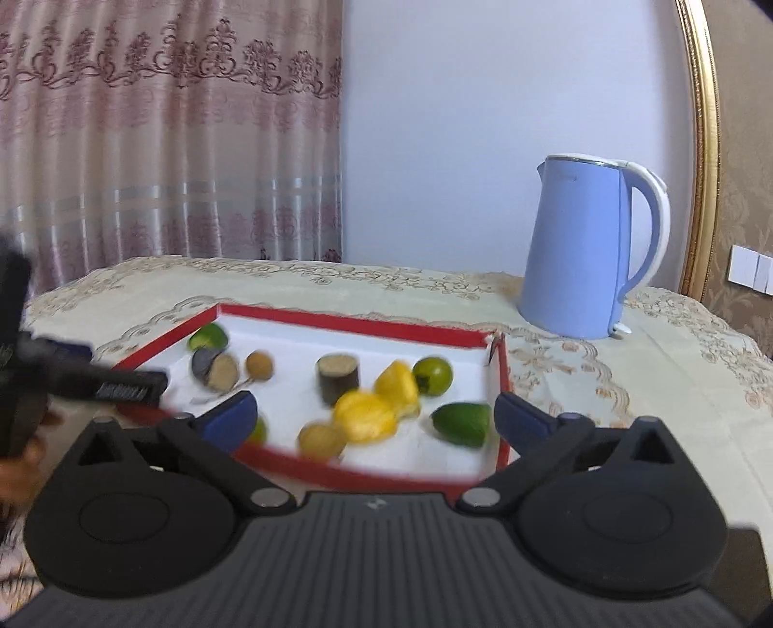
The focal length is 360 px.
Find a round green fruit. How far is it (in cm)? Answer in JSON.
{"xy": [433, 374], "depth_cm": 28.2}
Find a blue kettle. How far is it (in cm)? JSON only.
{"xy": [575, 289], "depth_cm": 40.2}
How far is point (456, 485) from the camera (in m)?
0.167
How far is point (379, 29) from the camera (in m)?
1.089
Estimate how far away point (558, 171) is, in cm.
39.0
